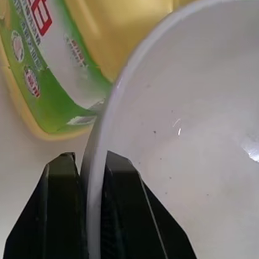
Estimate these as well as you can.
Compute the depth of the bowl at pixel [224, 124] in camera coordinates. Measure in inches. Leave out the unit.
5.8
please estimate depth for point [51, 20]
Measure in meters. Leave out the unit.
0.174
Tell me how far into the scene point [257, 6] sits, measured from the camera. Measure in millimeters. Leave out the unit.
114
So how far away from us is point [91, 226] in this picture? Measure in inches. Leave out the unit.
2.9
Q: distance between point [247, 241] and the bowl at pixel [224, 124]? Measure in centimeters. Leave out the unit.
4.9
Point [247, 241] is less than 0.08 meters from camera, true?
No.
